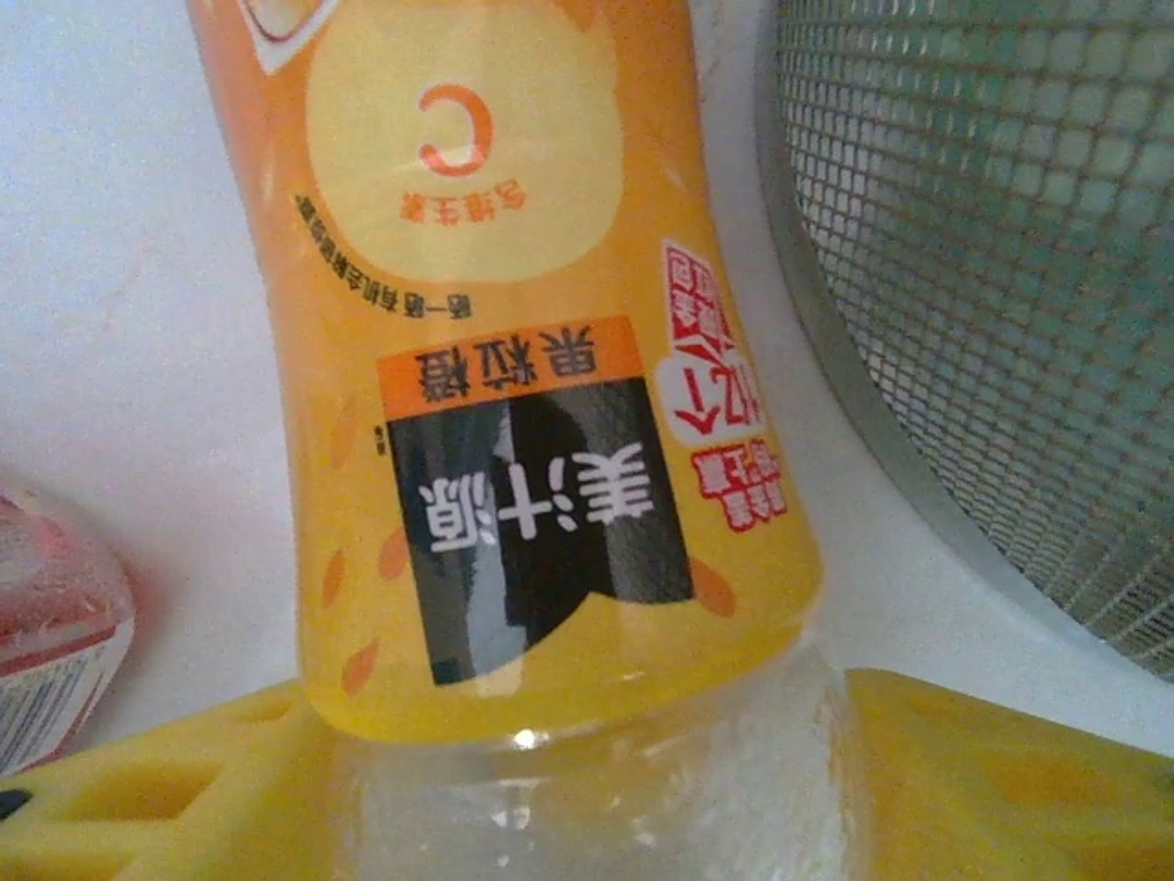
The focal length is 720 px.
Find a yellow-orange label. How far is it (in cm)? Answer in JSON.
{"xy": [553, 527], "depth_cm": 6.0}
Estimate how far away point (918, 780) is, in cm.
6.7
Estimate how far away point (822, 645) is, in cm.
11.9
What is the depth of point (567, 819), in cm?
6.3
